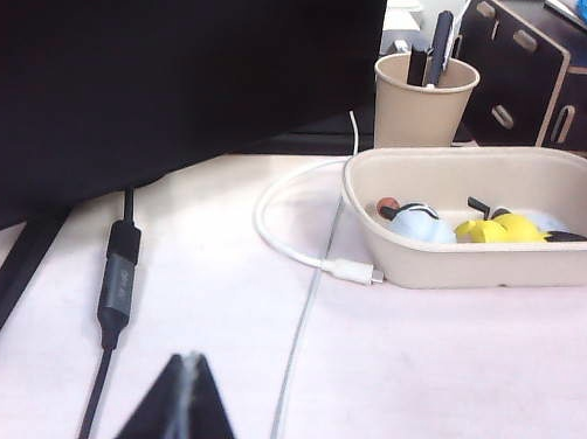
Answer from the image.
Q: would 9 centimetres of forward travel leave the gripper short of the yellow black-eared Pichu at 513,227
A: Yes.
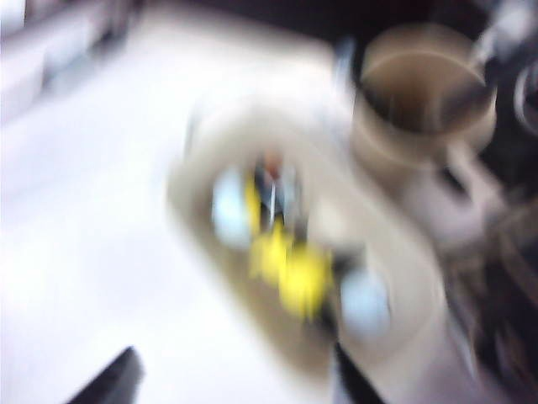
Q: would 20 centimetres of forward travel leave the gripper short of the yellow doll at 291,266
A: No.
